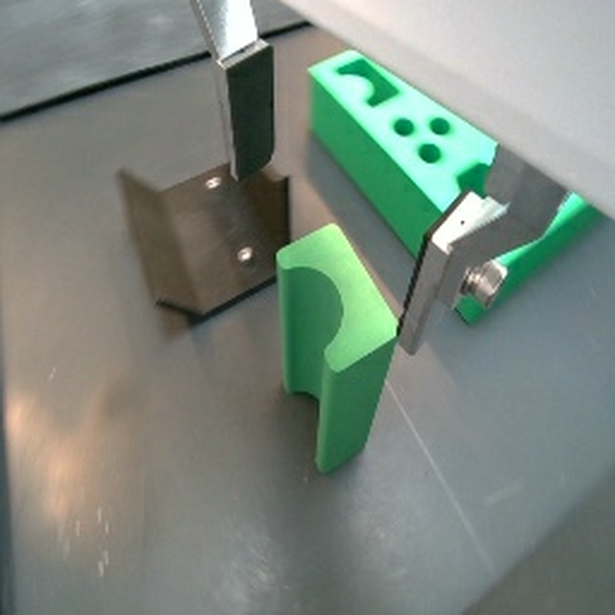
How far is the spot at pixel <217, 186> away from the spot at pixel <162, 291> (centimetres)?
About 11.5 cm apart.
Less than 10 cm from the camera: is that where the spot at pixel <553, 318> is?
no
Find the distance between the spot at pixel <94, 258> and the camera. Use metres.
The depth is 0.320 m.
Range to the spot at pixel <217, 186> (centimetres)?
Depth: 34.6 cm.
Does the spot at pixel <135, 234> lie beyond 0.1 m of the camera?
yes
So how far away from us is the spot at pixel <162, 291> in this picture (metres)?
Depth: 0.262 m.
